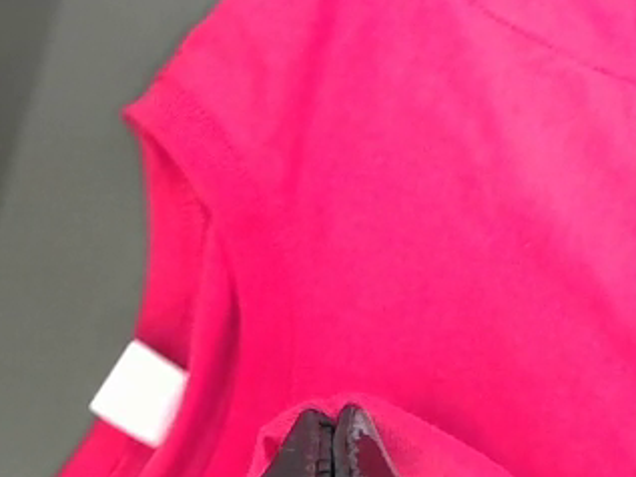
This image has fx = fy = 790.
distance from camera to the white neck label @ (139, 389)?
Approximately 25.2 centimetres
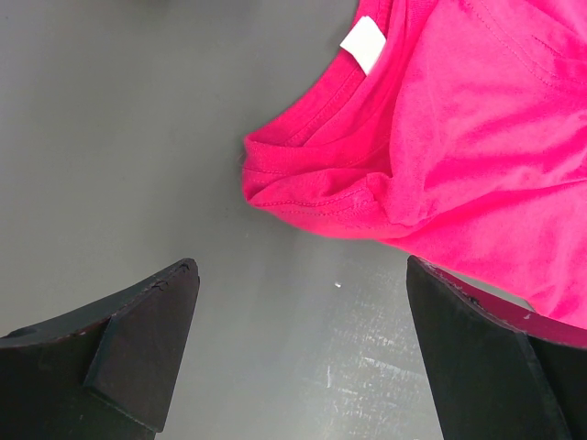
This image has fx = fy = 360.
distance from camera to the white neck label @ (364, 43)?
Approximately 22.6 centimetres
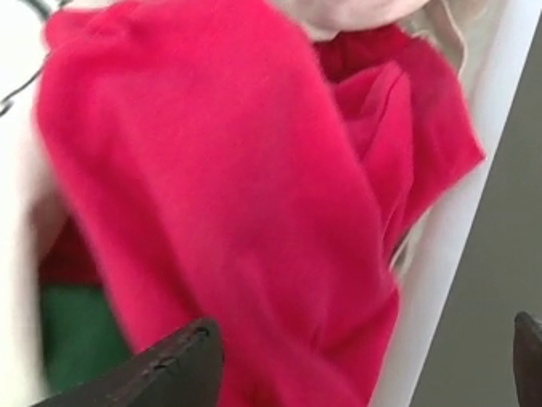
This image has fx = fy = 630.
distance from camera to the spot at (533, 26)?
Approximately 22.0 centimetres
